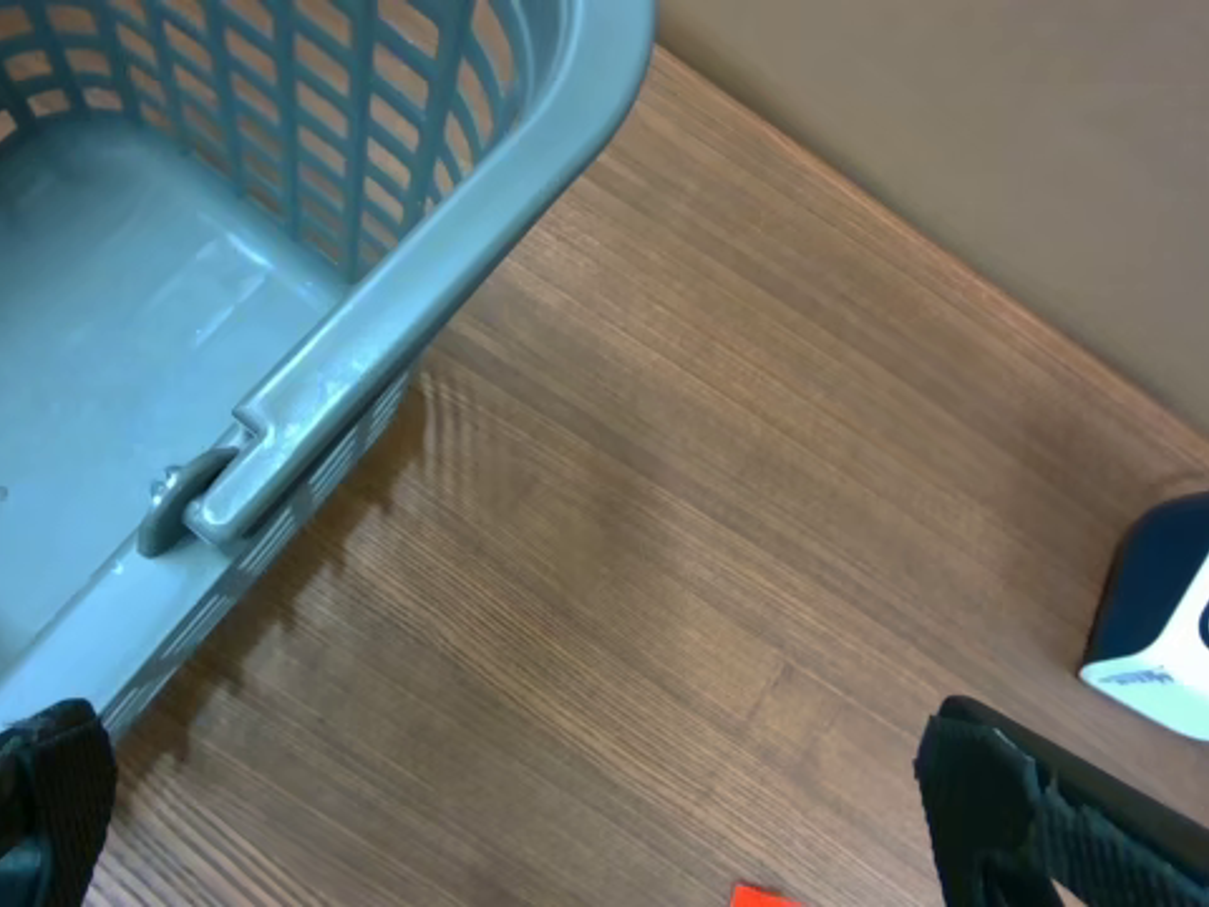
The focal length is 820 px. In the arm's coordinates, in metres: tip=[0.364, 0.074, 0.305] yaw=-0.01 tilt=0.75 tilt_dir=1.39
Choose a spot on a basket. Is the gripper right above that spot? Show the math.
Basket: at (112, 225)
Spot straight below the gripper: (416, 700)
Error right in the image ≈ -0.161 m
Error up in the image ≈ 0.225 m
Image right, in the arm's axes = (cos(yaw), sin(yaw)) = (cos(-0.01), sin(-0.01)) = (1.000, -0.010)
Image up, in the arm's axes = (-sin(yaw), cos(yaw)) = (0.010, 1.000)
Move = error right × image right + error up × image up = -0.161 × (1.000, -0.010) + 0.225 × (0.010, 1.000) = (-0.159, 0.227) m
New position = tip + move = (0.364, 0.074) + (-0.159, 0.227) = (0.205, 0.301) m
Length of the move = √((-0.159)² + 0.227²) = 0.277 m
Lined up (within 0.02 m)? 0.277 ≥ 0.02, so no
